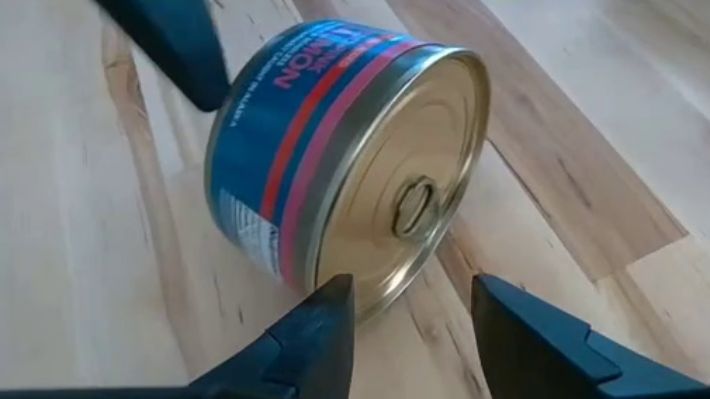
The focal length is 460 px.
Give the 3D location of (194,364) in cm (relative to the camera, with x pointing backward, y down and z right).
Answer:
(-15.7, 5.7, -5.5)

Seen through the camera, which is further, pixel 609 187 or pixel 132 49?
pixel 132 49

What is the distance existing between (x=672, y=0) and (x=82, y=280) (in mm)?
297

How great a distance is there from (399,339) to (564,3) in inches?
7.43

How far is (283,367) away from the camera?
2.48 inches

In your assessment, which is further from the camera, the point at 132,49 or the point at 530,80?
the point at 132,49

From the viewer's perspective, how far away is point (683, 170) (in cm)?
17.4

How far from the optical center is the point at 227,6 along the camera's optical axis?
0.255 metres

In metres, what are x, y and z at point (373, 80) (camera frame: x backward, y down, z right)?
(-0.101, -0.026, 0.004)

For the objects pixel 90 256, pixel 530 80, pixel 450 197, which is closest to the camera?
pixel 450 197

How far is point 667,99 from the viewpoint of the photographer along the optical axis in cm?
19.3

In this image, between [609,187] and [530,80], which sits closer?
[609,187]

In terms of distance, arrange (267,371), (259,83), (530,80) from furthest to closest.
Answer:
(530,80)
(259,83)
(267,371)

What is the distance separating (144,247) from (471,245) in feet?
0.417

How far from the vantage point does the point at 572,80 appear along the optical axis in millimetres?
203

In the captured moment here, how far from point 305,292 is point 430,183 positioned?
0.052 m

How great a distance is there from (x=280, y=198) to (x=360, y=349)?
7.3 cm

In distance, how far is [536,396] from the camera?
0.072 meters

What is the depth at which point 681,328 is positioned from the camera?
0.145 meters

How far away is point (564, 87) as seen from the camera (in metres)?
0.202

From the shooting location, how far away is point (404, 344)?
153 mm

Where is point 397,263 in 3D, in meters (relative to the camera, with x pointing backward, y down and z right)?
(-0.147, 0.021, 0.014)

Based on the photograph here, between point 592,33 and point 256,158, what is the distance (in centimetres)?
19.0
